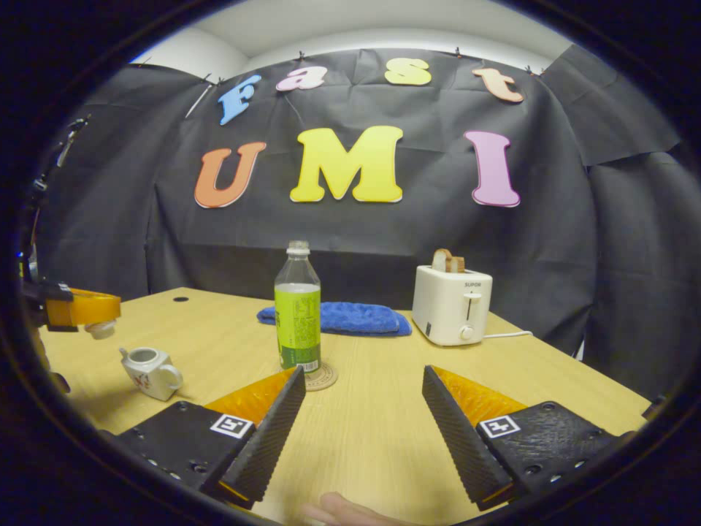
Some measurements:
What distance is pixel (x=345, y=166) from the camera at? A rough figure will do. Don't use digits.

Sixty-nine centimetres.

Who is nearer to the camera, pixel (x=223, y=348) or pixel (x=296, y=329)?

Pixel (x=296, y=329).

What is the distance between the camera and pixel (x=484, y=276)? A rough figure will do. Don't use digits.

Thirty-nine centimetres.

Estimate how far from the lens pixel (x=307, y=216) is. A rough figure will do. Don't use digits.

Seventy-one centimetres.

I want to know how far pixel (x=426, y=196) is from the camera. A rough figure will do. Don't use digits.

Sixty-four centimetres.

